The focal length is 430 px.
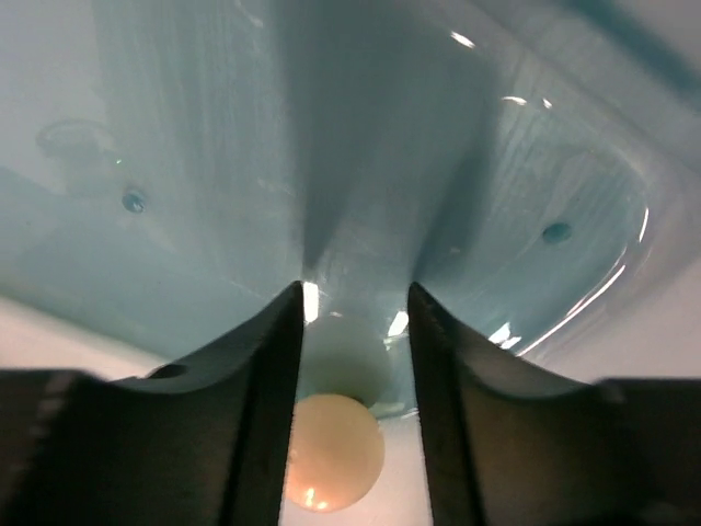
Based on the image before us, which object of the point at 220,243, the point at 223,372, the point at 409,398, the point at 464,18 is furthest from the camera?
the point at 409,398

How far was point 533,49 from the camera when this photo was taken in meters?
0.10

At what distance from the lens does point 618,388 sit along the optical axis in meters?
0.04

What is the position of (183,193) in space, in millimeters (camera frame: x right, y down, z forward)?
(-57, -24, 141)

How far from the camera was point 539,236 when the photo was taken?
0.14 m

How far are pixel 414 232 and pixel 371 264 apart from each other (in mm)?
21

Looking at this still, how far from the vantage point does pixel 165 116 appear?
0.12m

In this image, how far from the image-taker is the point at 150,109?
12.1 cm

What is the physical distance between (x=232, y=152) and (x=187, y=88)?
21mm

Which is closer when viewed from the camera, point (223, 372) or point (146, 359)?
point (223, 372)

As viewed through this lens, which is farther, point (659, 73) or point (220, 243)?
point (220, 243)

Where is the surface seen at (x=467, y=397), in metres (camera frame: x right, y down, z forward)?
(0.019, 0.022, 0.071)

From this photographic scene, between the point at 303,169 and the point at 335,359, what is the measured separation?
95 mm

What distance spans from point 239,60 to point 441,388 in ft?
0.30

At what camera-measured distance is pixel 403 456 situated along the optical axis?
0.25 metres

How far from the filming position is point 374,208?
136 mm

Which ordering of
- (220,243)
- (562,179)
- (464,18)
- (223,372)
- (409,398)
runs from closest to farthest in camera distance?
1. (223,372)
2. (464,18)
3. (562,179)
4. (220,243)
5. (409,398)

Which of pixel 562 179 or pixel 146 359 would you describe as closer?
pixel 562 179

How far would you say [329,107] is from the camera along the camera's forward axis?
114mm

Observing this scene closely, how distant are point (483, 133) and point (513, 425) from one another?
0.274 feet

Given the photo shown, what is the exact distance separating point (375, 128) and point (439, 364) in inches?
2.54

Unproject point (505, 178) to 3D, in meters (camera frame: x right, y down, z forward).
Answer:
(0.043, -0.025, 0.122)

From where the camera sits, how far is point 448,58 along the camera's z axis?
103mm
